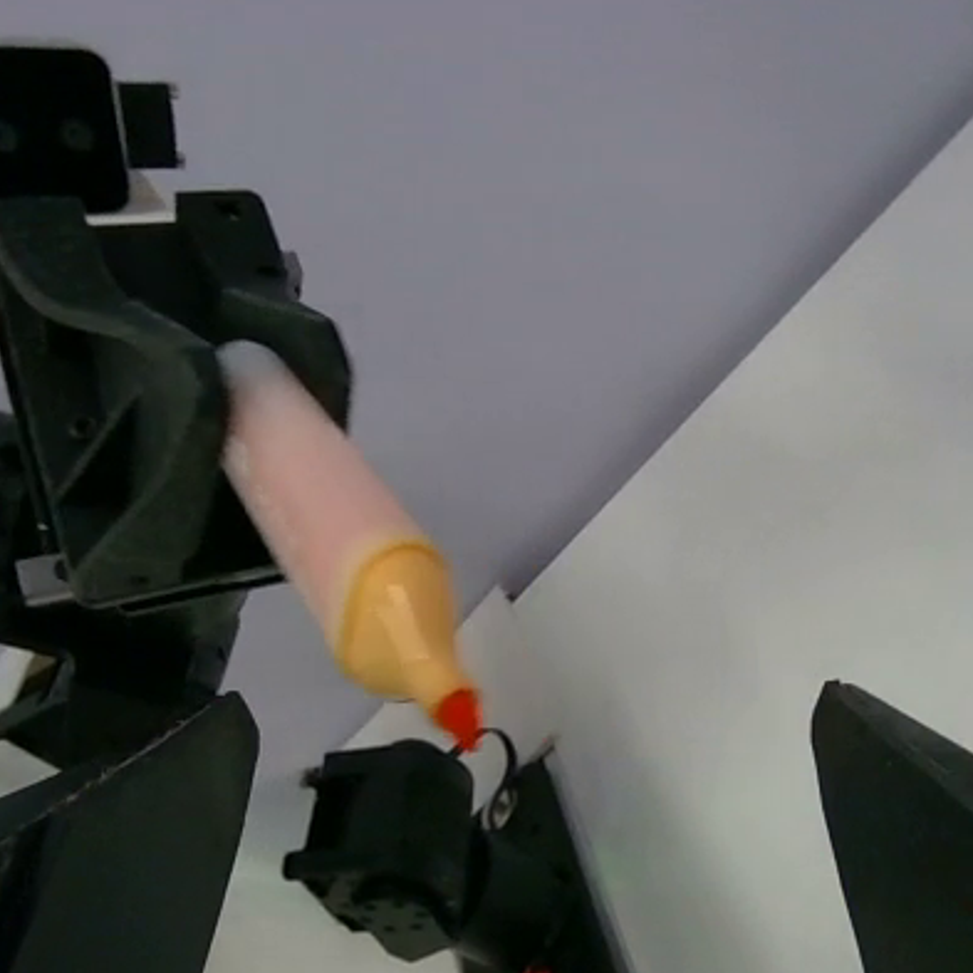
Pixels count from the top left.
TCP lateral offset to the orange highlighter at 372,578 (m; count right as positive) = -0.019
